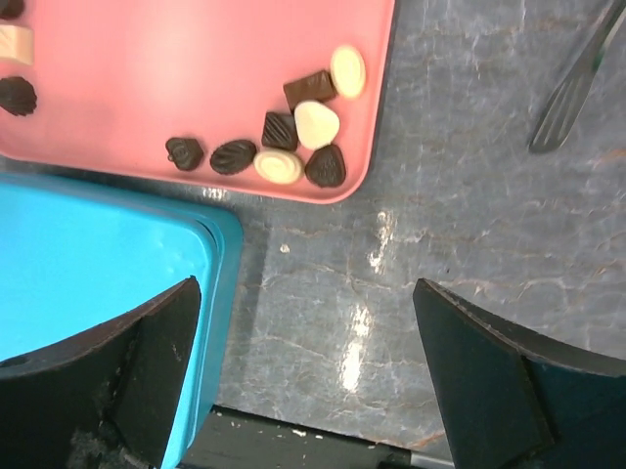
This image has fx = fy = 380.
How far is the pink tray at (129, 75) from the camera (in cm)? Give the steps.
Physical size ≈ 26.7 cm
Opposite edges: (38, 101), (378, 101)
Apparent size = 378 − 38 = 340 px
Distance from the camera = focal length × physical size / apparent size = 380 × 26.7 / 340 = 29.8 cm
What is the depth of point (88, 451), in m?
0.08
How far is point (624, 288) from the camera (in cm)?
29.6
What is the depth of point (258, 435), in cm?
33.3
